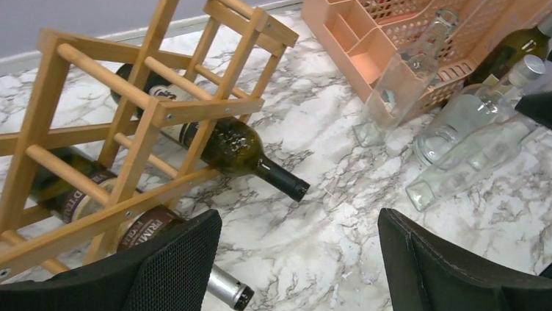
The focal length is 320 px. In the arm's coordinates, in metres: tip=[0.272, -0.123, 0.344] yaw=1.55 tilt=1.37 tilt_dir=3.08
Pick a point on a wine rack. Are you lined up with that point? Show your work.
Wine rack: pixel (67, 48)
Going straight down, the gripper lands at: (259, 301)
Offset right in the image ≈ -0.188 m
Offset up in the image ≈ 0.170 m
Image right, in the arm's axes = (cos(yaw), sin(yaw)) = (cos(1.55), sin(1.55)) = (0.021, 1.000)
Image up, in the arm's axes = (-sin(yaw), cos(yaw)) = (-1.000, 0.021)
Move = offset right · image right + offset up · image up = -0.188 · (0.021, 1.000) + 0.170 · (-1.000, 0.021) = (-0.174, -0.184) m
Goal = tip + move = (0.272, -0.123) + (-0.174, -0.184) = (0.098, -0.307) m
Distance to move = √((-0.174)² + (-0.184)²) = 0.253 m
Lined up (within 0.02 m)? 0.253 ≥ 0.02, so no
